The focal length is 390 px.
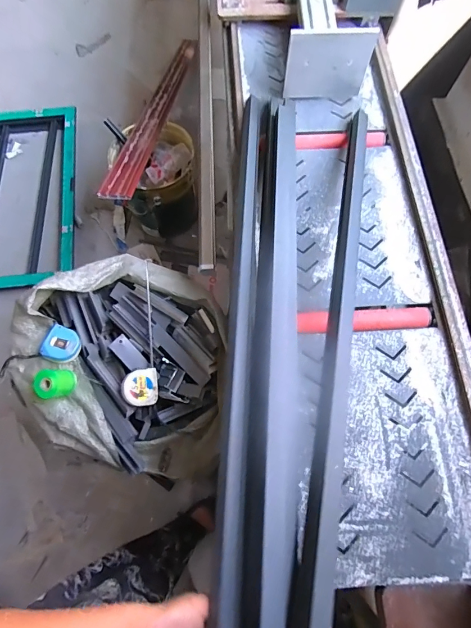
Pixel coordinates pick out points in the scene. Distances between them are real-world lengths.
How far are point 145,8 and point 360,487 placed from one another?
94.77 inches

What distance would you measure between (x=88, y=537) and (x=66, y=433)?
717mm

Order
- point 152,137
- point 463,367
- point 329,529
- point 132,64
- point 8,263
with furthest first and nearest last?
point 132,64
point 8,263
point 152,137
point 463,367
point 329,529

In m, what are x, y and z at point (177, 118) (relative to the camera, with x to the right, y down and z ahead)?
(-0.270, -0.914, 1.822)

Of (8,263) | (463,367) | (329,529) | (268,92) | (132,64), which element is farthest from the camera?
(132,64)

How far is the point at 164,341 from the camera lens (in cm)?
80.5

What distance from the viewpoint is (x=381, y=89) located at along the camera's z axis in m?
0.966

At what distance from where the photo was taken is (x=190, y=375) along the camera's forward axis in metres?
0.770

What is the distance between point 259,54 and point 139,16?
1.392 m

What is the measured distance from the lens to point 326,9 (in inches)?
37.15

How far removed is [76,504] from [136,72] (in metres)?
1.984

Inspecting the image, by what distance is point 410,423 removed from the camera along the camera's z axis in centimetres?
68.1

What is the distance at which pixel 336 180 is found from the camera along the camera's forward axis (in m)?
0.870

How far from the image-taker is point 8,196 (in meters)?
1.676

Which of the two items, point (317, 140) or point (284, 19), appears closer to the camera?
point (317, 140)

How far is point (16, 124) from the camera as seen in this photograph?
1760 millimetres

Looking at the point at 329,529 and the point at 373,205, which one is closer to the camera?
the point at 329,529

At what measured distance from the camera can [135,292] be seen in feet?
2.701

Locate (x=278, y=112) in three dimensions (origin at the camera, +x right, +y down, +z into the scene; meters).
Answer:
(0.095, -0.444, 0.857)

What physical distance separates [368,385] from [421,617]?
1.132 ft

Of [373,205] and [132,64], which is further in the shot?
[132,64]

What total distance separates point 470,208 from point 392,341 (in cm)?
94.0

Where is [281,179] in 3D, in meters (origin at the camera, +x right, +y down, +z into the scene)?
(0.088, -0.255, 0.738)
